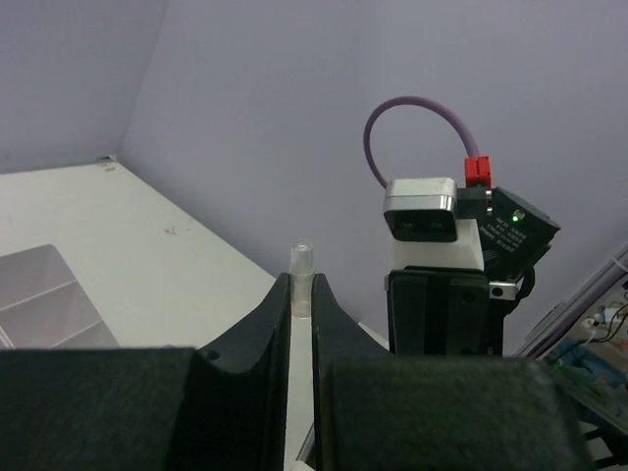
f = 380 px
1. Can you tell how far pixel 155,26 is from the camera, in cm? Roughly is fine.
About 82 centimeters.
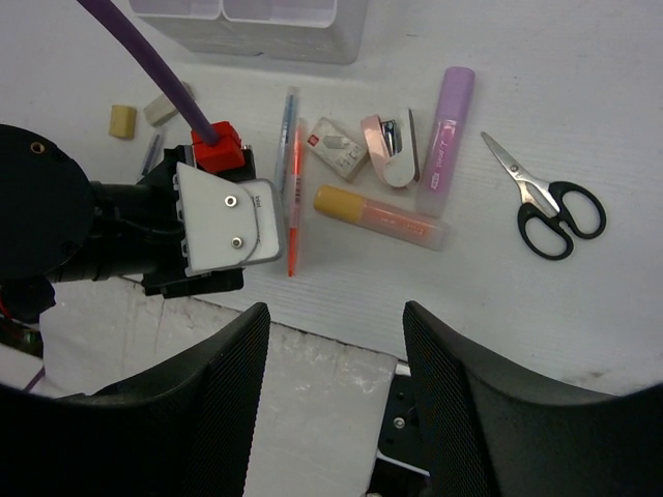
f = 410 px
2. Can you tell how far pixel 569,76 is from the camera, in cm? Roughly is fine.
About 31 centimeters.
